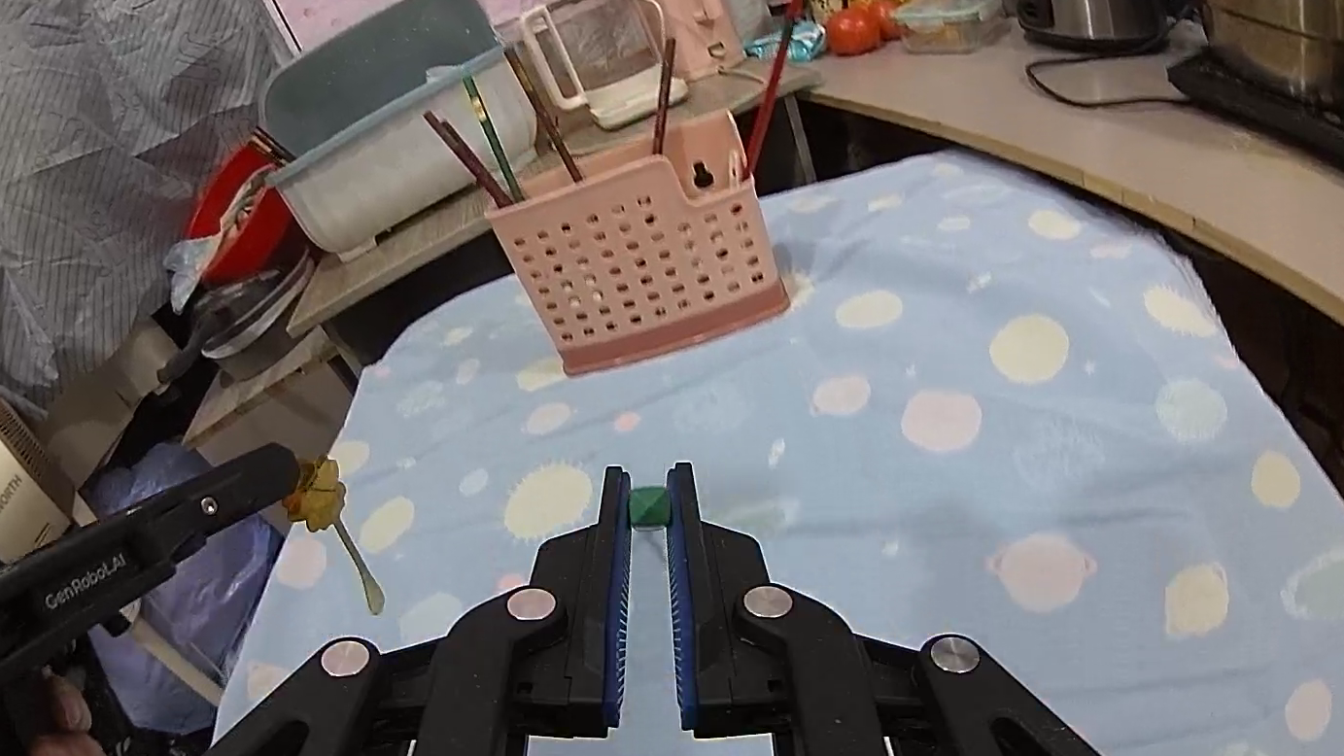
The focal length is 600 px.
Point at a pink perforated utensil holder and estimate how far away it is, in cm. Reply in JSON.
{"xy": [638, 261], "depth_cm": 42.2}
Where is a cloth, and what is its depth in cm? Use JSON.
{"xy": [1000, 424], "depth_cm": 28.6}
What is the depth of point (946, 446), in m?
0.291
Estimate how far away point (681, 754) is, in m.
0.211
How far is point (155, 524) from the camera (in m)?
0.107
